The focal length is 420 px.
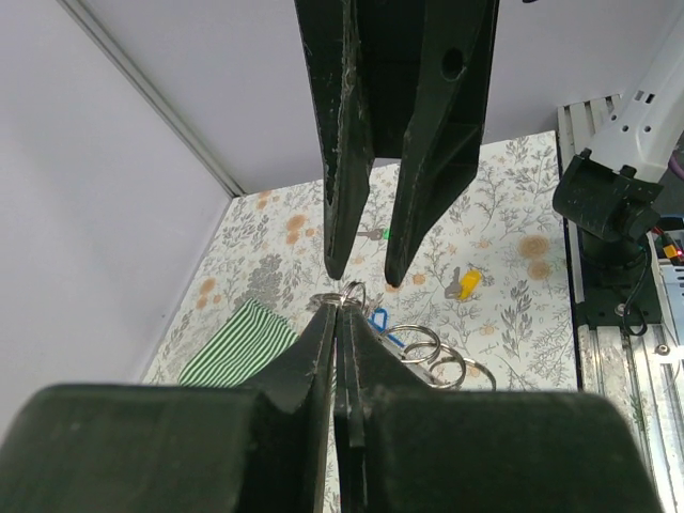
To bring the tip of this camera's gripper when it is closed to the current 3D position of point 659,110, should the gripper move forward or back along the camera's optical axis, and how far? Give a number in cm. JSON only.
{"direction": "forward", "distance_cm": 22.0}

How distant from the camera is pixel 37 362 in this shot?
641mm

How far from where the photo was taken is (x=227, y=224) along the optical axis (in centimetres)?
95.2

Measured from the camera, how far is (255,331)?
68.4 cm

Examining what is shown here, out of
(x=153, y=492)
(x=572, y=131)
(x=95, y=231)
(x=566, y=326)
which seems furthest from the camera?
(x=95, y=231)

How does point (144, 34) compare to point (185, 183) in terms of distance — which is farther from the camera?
point (185, 183)

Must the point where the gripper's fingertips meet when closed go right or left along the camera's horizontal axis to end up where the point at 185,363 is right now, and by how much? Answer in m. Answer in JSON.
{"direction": "left", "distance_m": 0.279}

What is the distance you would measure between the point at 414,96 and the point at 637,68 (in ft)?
2.170

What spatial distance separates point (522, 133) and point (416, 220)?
707 millimetres

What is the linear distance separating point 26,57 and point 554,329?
2.888 feet

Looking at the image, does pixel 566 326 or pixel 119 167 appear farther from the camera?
pixel 119 167

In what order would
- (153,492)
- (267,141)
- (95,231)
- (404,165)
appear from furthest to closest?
(267,141), (95,231), (404,165), (153,492)

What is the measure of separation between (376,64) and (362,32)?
0.54 inches

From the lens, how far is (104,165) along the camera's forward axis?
0.762m

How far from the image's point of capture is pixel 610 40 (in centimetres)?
60.9

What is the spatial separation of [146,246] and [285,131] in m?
0.368

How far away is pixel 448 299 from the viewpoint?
57.4 cm

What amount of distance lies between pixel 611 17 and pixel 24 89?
0.898m

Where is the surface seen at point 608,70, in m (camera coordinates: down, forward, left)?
(-0.301, 0.642, -0.413)

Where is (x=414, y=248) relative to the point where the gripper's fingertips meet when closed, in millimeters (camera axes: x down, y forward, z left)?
(-24, 14, -31)

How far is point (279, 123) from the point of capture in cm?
86.1

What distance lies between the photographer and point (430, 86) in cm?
13.7

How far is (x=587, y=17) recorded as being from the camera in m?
0.591

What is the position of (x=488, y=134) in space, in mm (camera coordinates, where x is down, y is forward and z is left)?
(-241, 777, -271)

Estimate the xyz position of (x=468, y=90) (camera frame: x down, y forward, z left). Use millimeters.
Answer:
(-67, 162, -49)

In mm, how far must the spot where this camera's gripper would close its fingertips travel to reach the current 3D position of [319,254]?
601
